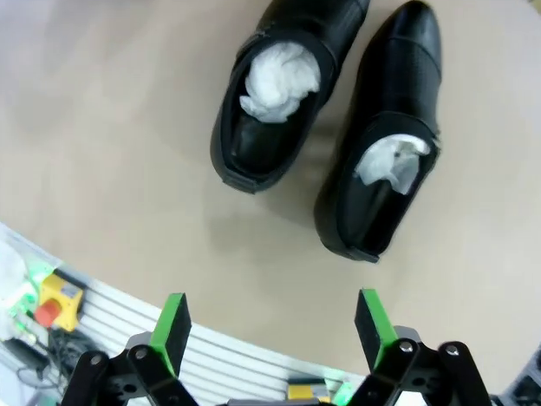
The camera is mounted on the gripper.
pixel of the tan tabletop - x=104, y=150
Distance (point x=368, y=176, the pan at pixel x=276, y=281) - Not visible
